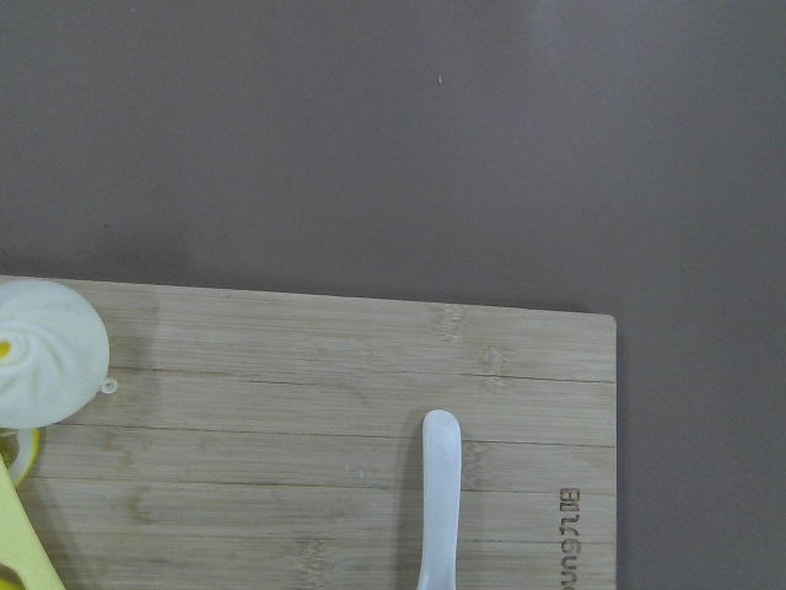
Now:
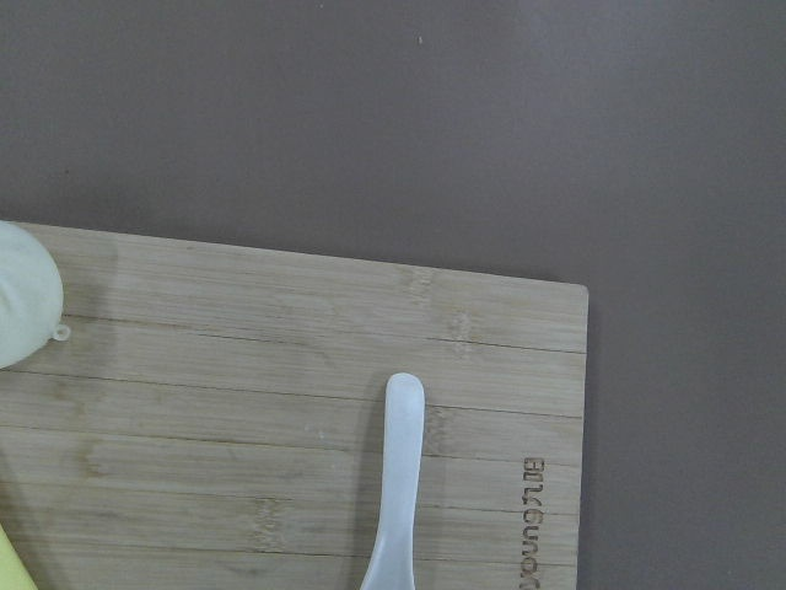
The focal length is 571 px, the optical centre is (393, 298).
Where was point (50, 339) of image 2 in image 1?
[99, 392]
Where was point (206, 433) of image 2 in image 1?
[251, 476]
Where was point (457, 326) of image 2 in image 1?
[489, 361]
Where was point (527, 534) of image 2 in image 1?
[565, 564]
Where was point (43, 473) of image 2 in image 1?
[96, 523]
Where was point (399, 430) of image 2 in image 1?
[438, 468]
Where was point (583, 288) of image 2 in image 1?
[611, 318]
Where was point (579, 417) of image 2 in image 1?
[611, 446]
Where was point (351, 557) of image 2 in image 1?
out of view
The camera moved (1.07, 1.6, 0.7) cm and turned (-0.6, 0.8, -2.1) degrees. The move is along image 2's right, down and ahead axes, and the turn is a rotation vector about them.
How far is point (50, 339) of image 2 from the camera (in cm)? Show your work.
In image 1: (99, 392)
Lens distortion: small
With the camera's turn undone = (99, 392) rotated by (0.6, -0.8, 2.1) degrees = (86, 376)
Shift in y = 376 - 339 = 37 px
Pixels from centre = 376 - 298 = 78 px
Depth = (focal length * move down - pixels from centre * move ahead) / shift = (571 * 1.6 - 78 * 0.7) / 37 = (913.6 - 54.6) / 37 = 859 / 37 = 23.2 cm
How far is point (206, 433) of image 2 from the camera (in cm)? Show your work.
In image 1: (251, 476)
Lens distortion: small
With the camera's turn undone = (251, 476) rotated by (0.6, -0.8, 2.1) degrees = (237, 465)
Shift in y = 465 - 433 = 32 px
Pixels from centre = 465 - 298 = 167 px
Depth = (focal length * move down - pixels from centre * move ahead) / shift = (571 * 1.6 - 167 * 0.7) / 32 = (913.6 - 116.9) / 32 = 796.7 / 32 = 24.9 cm
